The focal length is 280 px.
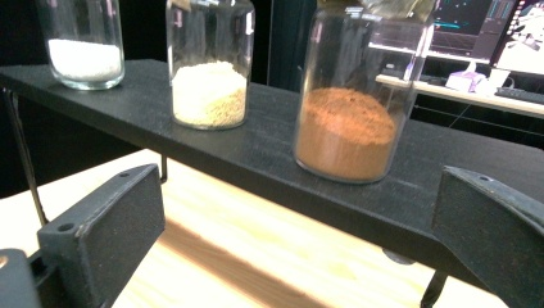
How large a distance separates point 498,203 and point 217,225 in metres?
0.400

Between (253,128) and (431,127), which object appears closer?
(253,128)

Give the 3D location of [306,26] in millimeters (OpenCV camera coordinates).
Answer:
(183, -673, 1467)

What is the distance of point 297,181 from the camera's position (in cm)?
14.4

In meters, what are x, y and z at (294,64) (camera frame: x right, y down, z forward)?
(0.125, -0.482, 1.508)

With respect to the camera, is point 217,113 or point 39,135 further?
point 39,135

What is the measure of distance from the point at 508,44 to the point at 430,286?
1.566 m

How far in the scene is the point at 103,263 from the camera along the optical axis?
0.061m

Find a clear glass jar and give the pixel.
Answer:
[354,96]

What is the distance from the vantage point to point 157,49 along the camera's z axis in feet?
4.368

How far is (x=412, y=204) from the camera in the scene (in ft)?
0.448

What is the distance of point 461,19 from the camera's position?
55.39 inches

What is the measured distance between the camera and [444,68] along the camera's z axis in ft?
5.174

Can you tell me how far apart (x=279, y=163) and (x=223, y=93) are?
6.5 centimetres

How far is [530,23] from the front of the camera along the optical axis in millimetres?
1290

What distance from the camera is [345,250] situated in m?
0.409

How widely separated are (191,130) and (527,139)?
6.081ft

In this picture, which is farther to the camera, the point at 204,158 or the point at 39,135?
the point at 39,135
